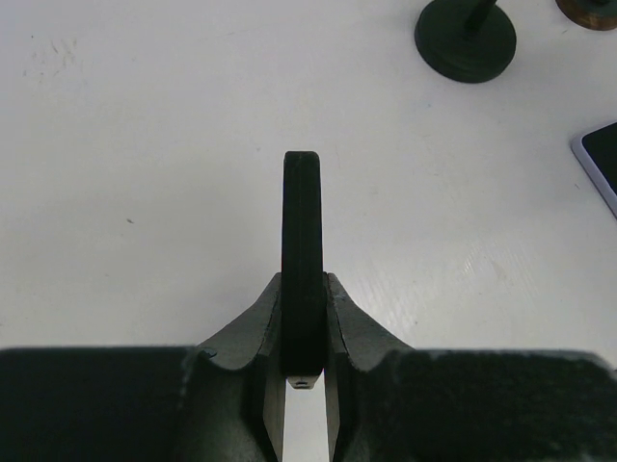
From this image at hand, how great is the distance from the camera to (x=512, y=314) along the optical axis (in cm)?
34.2

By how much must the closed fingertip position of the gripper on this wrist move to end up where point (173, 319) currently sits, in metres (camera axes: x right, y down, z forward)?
(-0.114, 0.052, 0.169)

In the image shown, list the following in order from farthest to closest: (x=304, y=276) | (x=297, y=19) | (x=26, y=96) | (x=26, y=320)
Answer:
(x=297, y=19) → (x=26, y=96) → (x=26, y=320) → (x=304, y=276)

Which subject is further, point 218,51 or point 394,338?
point 218,51

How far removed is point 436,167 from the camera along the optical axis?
377 mm

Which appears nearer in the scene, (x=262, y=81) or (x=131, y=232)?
(x=131, y=232)

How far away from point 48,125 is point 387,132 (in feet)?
1.079

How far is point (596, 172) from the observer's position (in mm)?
381

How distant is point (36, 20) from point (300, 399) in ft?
1.502

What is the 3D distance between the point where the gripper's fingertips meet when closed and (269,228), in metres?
0.202

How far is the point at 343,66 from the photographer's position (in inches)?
15.81

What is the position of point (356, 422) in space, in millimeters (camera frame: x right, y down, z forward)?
(7, 29, 58)

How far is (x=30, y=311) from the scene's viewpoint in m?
0.311

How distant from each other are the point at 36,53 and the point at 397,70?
0.372m

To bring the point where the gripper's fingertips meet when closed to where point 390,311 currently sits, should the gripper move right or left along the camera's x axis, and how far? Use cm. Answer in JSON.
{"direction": "right", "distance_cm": 7.3}

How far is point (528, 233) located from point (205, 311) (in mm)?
312

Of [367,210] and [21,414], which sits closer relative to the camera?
[21,414]

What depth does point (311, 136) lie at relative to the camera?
376 millimetres

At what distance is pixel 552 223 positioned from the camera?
0.370 m

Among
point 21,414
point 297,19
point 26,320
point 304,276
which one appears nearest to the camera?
point 21,414

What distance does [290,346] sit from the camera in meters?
0.103

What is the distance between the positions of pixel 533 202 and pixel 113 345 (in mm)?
411

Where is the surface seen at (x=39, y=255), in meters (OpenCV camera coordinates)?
(-0.235, 0.016, 0.324)

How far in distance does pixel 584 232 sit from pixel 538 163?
0.270 ft

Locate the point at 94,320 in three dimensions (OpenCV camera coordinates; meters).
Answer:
(-0.180, 0.070, 0.313)

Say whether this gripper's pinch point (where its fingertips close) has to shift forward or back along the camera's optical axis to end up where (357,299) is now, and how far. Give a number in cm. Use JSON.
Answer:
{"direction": "forward", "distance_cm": 18.6}

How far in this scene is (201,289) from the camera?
327 millimetres
